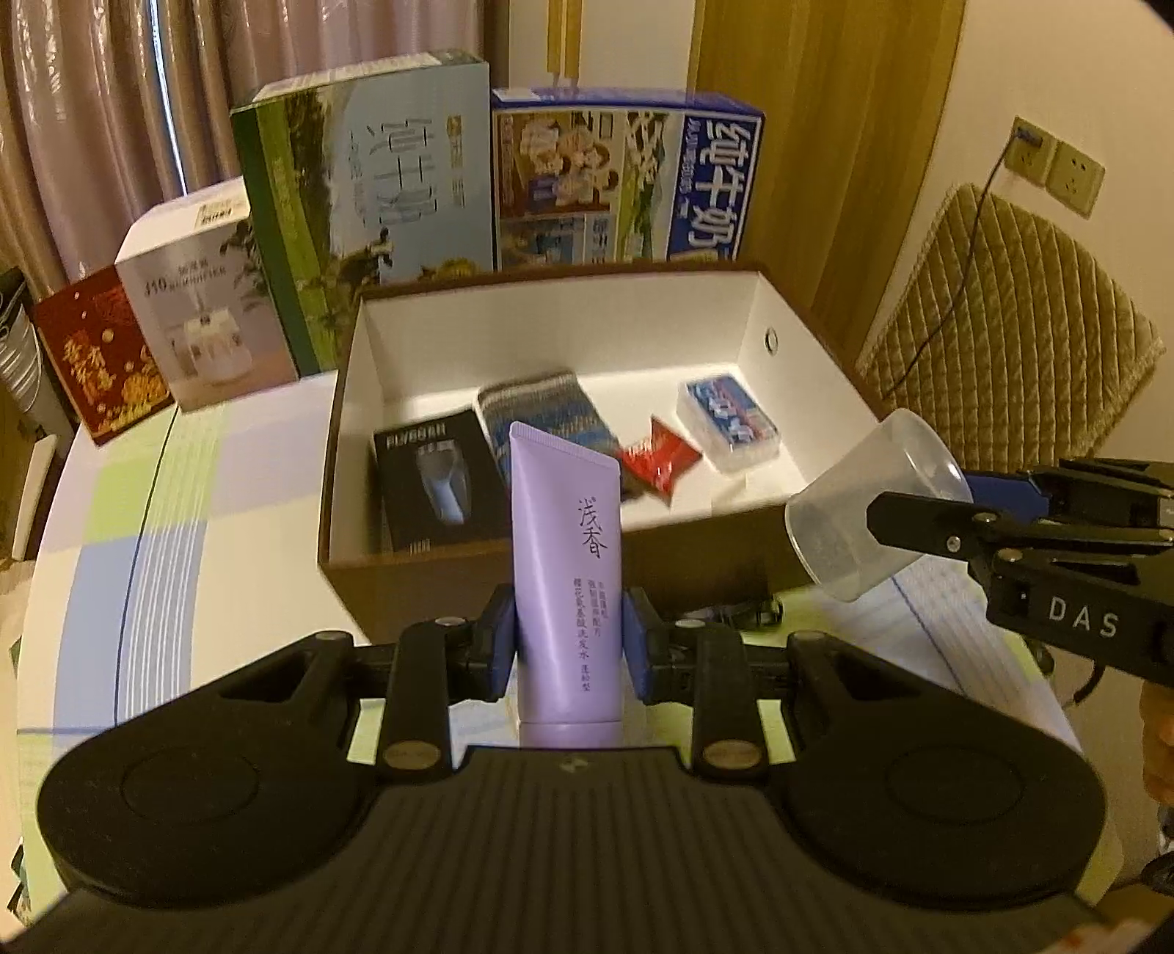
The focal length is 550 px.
Pushing the open brown box near (447,594) to the blue-white pack near (731,421) moves it, in depth from the camera, farther
direction to move the red sachet to reach the open brown box near (447,594), left or right: left
Since the cup won't move, the open brown box near (447,594) must go to the right in the image to meet it.
For the cup to get to the striped pack near (546,410), it must be dragged across the image to the left.
Moving the red sachet over to the white box near (199,301) requires a horizontal shift in the frame to the left.
